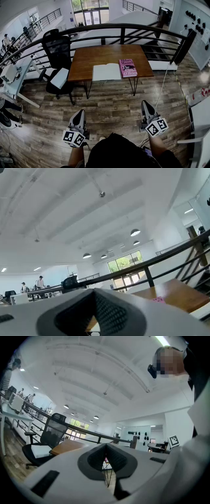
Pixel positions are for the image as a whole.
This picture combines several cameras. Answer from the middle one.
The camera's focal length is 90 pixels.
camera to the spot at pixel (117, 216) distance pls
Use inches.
185.2 in.
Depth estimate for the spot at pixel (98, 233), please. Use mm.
5450 mm.
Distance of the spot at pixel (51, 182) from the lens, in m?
1.801 m.
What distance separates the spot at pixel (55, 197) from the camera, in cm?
236.1 cm.
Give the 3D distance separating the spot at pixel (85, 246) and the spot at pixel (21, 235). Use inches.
156.7 in.
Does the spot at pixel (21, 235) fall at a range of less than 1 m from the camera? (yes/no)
No.
